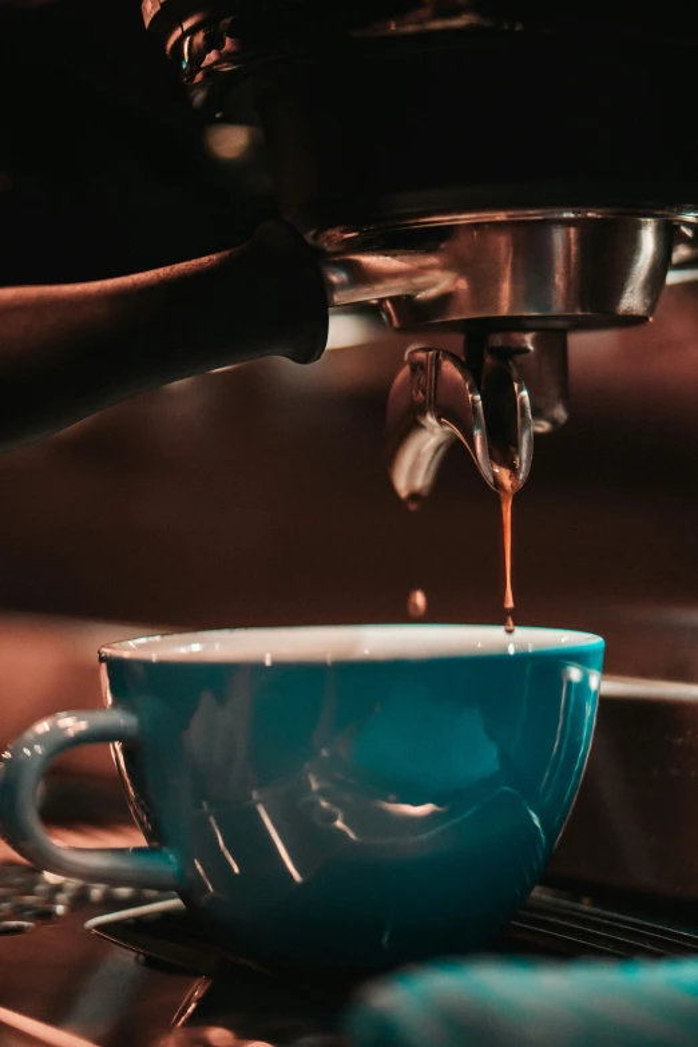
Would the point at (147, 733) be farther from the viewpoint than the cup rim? no
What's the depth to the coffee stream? 39.5 centimeters
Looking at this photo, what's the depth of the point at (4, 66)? 40.5 centimeters
